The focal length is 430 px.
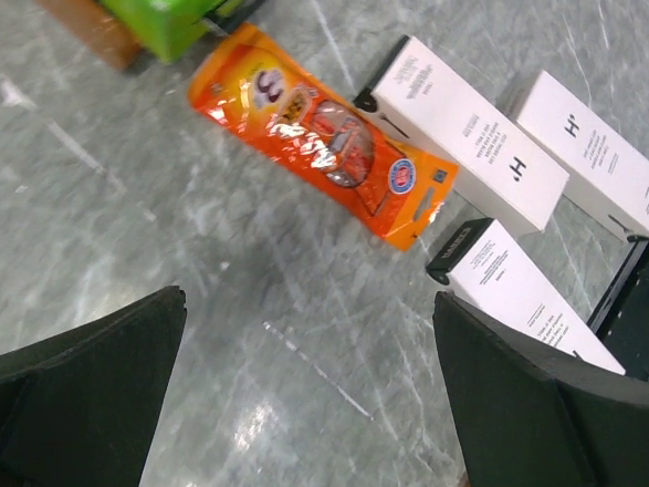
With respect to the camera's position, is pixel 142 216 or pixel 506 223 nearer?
pixel 142 216

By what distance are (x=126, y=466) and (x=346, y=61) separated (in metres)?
0.300

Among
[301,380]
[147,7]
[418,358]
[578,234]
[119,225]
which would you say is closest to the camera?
[147,7]

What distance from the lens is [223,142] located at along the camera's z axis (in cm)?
29.3

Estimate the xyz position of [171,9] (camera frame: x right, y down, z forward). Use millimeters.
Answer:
(-76, -116, 214)

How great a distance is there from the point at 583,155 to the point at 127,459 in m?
0.369

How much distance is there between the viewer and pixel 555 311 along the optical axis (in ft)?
1.040

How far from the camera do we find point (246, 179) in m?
0.295

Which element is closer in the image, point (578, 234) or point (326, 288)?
point (326, 288)

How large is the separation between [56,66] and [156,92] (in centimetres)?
5.9

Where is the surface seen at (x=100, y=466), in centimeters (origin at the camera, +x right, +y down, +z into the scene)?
(-5.0, 4.9, 9.4)

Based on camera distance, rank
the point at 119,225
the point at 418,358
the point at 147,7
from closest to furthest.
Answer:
the point at 147,7 < the point at 119,225 < the point at 418,358

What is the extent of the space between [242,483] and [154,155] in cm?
21.7

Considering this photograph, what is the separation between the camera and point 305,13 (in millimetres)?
322

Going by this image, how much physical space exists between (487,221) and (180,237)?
212 millimetres

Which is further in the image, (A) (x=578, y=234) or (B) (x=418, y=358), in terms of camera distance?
(A) (x=578, y=234)

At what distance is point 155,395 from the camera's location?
4.91 inches

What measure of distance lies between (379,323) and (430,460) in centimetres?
10.8

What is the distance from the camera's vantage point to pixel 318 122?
289 millimetres

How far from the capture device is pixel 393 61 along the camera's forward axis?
302 millimetres

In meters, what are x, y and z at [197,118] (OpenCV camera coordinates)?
(-0.085, -0.083, 0.289)

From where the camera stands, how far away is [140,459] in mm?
116

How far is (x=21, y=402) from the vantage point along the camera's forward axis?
70 mm
